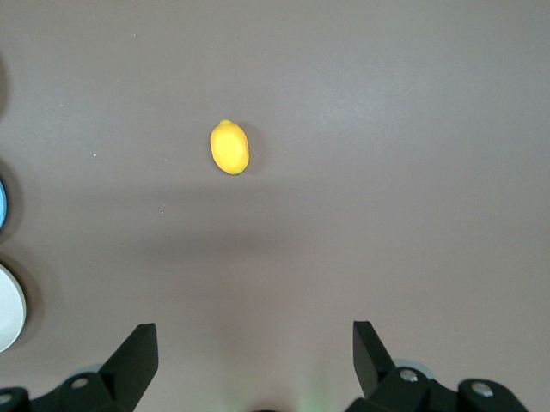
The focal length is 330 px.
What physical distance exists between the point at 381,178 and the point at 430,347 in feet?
1.15

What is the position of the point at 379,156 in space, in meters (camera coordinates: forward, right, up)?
(0.579, 0.178, 0.089)

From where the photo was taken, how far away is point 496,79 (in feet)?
1.78

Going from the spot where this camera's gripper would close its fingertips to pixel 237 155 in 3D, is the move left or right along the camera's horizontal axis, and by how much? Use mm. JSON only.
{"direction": "left", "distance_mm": 53}

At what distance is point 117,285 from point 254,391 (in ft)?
1.18

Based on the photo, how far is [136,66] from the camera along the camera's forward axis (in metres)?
0.57

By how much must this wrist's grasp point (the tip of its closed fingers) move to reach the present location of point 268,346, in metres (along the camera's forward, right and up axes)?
(0.504, -0.007, -0.220)

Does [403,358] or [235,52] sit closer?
[235,52]

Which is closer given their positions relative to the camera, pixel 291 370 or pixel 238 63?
pixel 238 63

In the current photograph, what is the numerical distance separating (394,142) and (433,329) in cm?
37.0

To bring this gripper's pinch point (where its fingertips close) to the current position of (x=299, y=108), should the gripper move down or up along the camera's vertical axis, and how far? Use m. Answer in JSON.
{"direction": "up", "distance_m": 0.229}

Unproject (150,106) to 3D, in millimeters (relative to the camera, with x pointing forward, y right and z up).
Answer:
(584, -223, 178)

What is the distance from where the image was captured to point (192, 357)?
26.88 inches

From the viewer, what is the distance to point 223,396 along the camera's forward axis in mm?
699

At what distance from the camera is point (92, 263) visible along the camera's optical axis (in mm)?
653

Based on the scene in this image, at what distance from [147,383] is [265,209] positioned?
1.579 feet

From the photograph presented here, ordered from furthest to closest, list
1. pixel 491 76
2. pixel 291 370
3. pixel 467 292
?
pixel 291 370, pixel 467 292, pixel 491 76

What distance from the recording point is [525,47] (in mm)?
531

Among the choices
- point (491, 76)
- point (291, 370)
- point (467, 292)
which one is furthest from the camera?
point (291, 370)

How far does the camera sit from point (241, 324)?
661 millimetres

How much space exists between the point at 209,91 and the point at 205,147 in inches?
3.77

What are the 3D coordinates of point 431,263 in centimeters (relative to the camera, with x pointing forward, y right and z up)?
(61.3, 28.7, -10.5)

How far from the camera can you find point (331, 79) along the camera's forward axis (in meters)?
0.56

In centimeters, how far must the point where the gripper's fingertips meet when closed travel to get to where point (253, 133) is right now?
46.1

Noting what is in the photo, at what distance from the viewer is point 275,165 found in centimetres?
59.3

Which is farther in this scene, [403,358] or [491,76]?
[403,358]

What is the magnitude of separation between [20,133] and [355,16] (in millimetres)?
629
